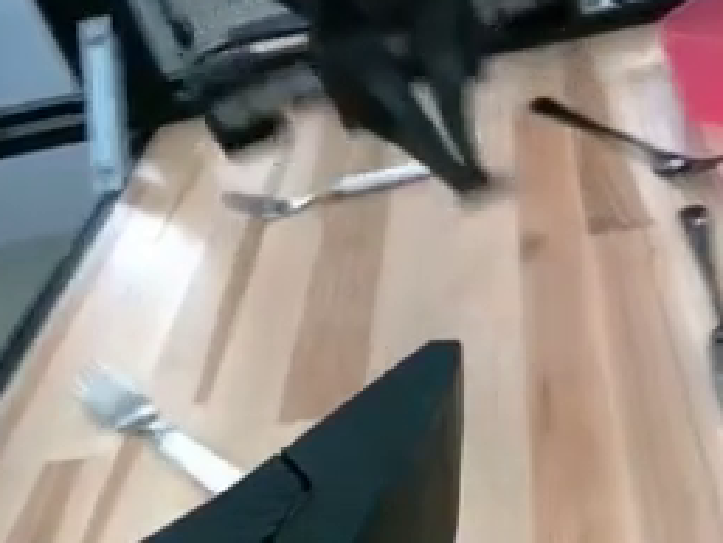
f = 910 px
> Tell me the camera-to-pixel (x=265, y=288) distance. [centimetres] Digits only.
59.8
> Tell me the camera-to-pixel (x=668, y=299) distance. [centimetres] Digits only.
46.9
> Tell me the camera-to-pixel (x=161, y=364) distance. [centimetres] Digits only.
56.7
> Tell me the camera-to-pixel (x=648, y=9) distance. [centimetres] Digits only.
73.6
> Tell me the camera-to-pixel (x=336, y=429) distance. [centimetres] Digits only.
8.2
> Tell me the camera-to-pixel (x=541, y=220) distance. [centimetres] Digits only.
56.4
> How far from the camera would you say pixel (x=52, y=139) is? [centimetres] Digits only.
88.6
